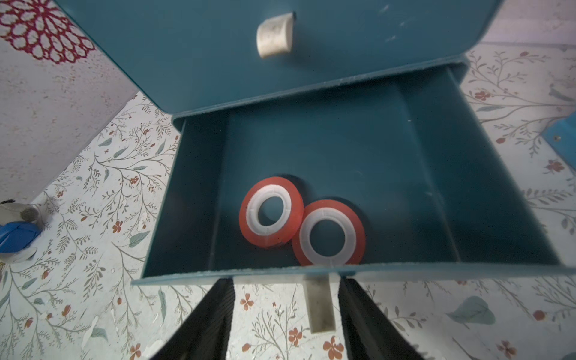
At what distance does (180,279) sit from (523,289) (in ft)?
0.888

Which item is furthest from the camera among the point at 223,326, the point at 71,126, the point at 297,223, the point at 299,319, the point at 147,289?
the point at 71,126

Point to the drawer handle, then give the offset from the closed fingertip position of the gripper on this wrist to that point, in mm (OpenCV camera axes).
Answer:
[319, 307], offset (18, 14, 11)

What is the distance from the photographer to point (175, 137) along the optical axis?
374mm

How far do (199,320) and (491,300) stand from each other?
0.779 feet

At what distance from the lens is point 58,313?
0.862 feet

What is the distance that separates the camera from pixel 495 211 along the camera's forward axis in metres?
0.101

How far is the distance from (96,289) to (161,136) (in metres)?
0.243

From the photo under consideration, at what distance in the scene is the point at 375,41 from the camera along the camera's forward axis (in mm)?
98

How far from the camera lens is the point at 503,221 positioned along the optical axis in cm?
9.7

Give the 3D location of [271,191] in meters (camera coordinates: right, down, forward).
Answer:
(-0.011, 0.011, 0.163)

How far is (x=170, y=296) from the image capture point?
24.0cm

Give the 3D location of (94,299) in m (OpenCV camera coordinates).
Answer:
(-0.248, 0.149, 0.260)

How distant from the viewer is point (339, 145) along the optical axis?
16.1 centimetres

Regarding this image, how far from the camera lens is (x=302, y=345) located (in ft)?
0.621

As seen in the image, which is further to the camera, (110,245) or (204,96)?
(110,245)

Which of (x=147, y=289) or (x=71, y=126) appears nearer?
(x=147, y=289)

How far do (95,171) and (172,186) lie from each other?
1.194 feet
